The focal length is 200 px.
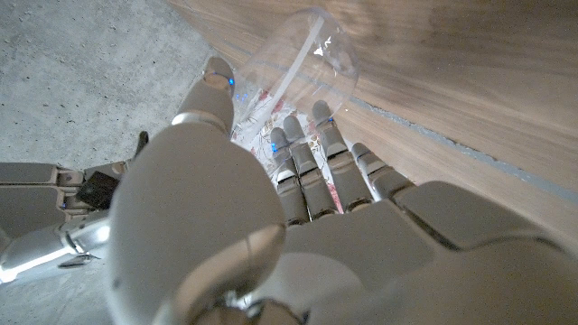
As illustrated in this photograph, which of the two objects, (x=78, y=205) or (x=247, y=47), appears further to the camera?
(x=247, y=47)

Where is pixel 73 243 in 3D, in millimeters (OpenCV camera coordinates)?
(-172, 56, 163)

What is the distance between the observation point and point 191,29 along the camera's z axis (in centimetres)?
62.3

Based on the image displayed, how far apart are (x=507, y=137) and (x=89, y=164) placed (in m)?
0.931

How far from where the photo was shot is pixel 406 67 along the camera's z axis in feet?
0.471

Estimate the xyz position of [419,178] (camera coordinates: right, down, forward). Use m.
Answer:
(0.251, 0.018, 0.375)

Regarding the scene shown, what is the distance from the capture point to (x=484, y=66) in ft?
0.343

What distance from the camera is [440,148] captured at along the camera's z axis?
0.708 ft

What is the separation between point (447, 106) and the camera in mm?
151

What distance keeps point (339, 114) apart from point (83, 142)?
746mm

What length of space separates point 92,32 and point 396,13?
71.1 centimetres

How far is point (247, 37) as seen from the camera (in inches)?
13.31

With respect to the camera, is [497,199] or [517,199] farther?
[497,199]

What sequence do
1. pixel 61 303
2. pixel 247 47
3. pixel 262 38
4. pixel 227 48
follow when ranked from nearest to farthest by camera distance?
pixel 262 38 < pixel 247 47 < pixel 227 48 < pixel 61 303

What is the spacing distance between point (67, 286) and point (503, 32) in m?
1.300

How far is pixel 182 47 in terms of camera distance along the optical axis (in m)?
0.634

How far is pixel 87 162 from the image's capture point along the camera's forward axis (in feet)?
2.095
